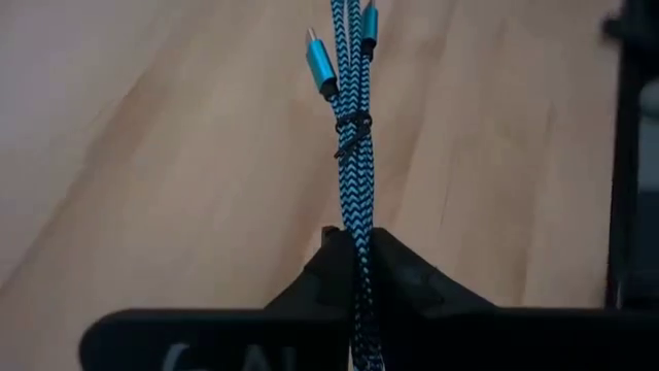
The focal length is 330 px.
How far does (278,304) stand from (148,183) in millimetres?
160

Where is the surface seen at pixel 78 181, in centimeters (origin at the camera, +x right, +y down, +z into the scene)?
(-13.9, -0.4, 18.1)

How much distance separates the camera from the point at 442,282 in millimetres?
70

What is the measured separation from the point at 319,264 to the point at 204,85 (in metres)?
0.176

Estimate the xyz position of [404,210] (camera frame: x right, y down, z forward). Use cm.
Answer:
(4.5, 1.4, 20.8)

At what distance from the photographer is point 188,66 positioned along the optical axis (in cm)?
21.3

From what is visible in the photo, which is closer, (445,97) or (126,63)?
(126,63)

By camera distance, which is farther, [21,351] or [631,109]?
[631,109]

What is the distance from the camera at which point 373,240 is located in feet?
0.308

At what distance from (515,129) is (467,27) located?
0.091m

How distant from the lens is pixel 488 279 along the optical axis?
0.669 feet

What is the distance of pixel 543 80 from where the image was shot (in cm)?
25.9

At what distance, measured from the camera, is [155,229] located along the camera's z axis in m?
0.181

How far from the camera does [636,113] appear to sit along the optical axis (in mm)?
264

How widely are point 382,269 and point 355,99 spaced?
0.059 metres

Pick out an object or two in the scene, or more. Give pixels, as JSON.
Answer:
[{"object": "teal braided cable", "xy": [353, 155]}]

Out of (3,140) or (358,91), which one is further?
(3,140)

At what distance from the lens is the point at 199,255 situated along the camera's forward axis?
18.1cm
